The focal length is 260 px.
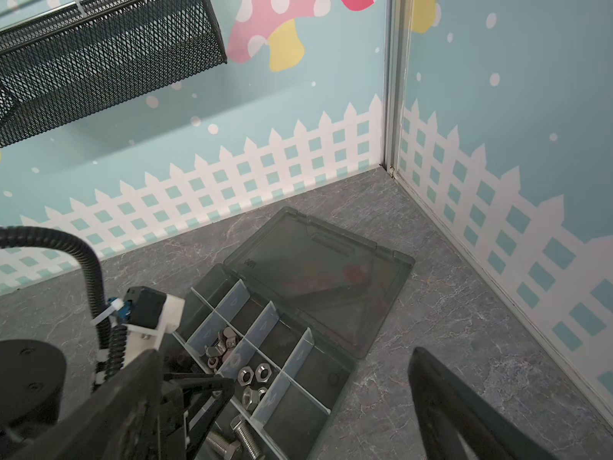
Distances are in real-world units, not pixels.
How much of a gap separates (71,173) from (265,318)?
0.512 m

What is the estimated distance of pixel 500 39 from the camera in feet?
1.082

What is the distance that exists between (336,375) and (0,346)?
349 millimetres

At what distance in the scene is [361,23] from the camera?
0.483 metres

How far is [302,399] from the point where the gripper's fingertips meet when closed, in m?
0.319

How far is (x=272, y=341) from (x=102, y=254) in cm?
55.2

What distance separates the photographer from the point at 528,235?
38.4 centimetres

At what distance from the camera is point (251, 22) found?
1.430ft

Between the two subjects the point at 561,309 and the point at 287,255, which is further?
the point at 287,255

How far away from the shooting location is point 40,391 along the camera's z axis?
13.5cm

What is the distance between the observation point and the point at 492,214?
1.431 feet

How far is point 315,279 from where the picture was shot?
48.1cm

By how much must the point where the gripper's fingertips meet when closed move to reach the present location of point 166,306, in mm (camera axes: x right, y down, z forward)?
(-124, 21, 140)

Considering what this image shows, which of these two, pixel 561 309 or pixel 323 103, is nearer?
pixel 561 309

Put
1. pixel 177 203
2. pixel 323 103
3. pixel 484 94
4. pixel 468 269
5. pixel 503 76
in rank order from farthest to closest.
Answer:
pixel 177 203 → pixel 323 103 → pixel 468 269 → pixel 484 94 → pixel 503 76

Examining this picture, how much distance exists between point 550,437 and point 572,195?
25.1 centimetres

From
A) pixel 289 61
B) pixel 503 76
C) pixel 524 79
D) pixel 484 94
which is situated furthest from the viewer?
pixel 289 61

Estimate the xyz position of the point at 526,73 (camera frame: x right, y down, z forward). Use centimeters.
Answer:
(25.2, -17.0, 31.3)

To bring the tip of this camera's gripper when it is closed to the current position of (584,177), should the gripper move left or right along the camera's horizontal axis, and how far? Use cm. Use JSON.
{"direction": "right", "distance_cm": 30.0}

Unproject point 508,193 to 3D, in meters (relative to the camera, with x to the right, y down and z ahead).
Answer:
(0.286, -0.050, 0.391)

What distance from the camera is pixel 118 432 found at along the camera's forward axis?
0.235 ft

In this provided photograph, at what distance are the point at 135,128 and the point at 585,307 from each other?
751 mm

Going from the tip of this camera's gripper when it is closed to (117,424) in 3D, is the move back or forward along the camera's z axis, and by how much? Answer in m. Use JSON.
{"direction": "back", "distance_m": 0.026}

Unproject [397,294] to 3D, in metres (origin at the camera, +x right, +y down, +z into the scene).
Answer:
(0.147, 0.099, 0.441)

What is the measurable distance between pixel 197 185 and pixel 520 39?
599 millimetres

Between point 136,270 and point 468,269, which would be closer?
point 468,269

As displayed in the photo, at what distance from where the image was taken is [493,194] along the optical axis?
41.8 cm
